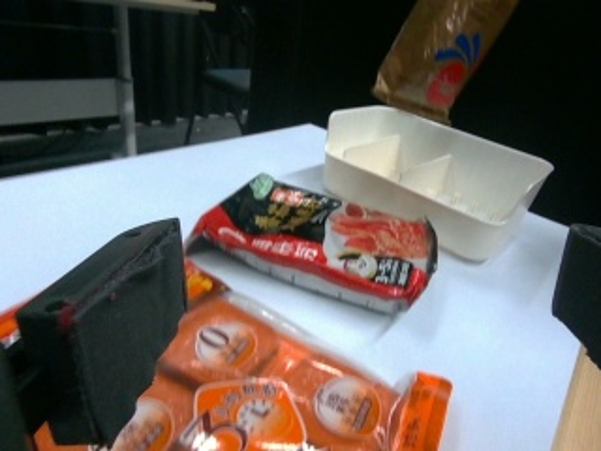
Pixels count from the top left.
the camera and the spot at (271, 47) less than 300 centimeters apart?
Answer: Yes.
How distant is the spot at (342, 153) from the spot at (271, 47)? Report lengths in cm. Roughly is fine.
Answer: It's about 119 centimeters.
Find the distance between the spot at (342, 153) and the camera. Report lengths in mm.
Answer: The camera is 466 millimeters from the spot at (342, 153).
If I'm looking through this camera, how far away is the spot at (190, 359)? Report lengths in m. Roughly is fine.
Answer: Roughly 0.23 meters from the viewpoint.
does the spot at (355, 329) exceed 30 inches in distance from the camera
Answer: No.
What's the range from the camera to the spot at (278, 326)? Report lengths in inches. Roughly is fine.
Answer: Maybe 11 inches.
